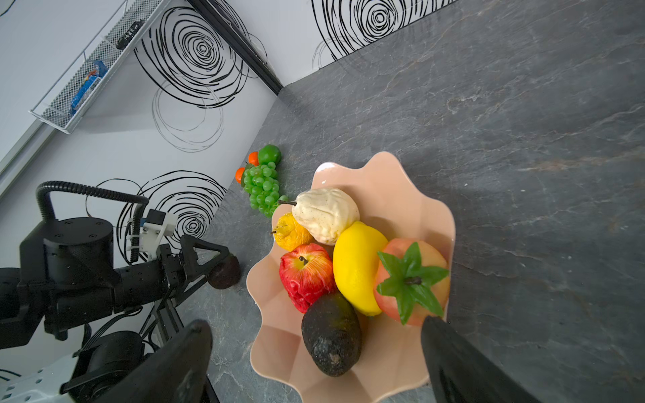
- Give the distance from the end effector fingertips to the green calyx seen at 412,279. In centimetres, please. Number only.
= 8.1
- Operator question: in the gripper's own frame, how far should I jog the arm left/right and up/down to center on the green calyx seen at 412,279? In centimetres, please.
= right: 6.4 / down: 2.1
